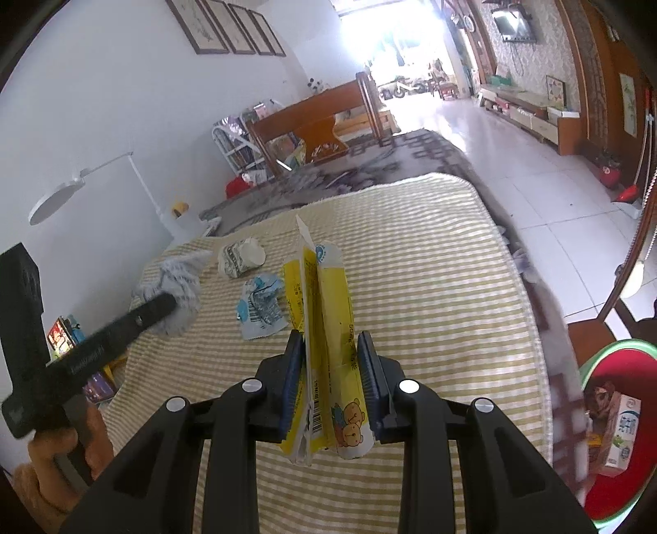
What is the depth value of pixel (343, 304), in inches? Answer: 4.9 inches.
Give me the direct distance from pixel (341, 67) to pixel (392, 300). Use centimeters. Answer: 387.4 centimeters.
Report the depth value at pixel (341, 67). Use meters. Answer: 2.689 meters.
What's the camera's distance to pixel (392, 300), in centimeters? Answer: 26.3 centimeters.
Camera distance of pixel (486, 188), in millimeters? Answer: 327 millimeters.
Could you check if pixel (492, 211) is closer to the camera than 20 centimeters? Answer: No.
